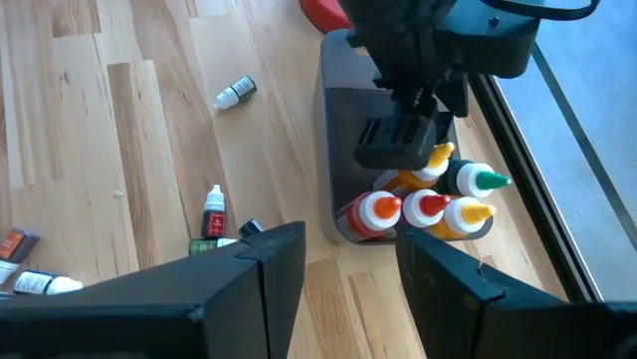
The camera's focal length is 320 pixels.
1. is point (x=524, y=19) more distant from the lens than point (x=37, y=112)
(yes/no)
No.
2. is point (x=403, y=135) more distant from the lens than point (x=572, y=110)
(yes/no)
No.
3. is point (x=127, y=16) more distant from the lens than point (x=127, y=196)
(yes/no)
Yes.
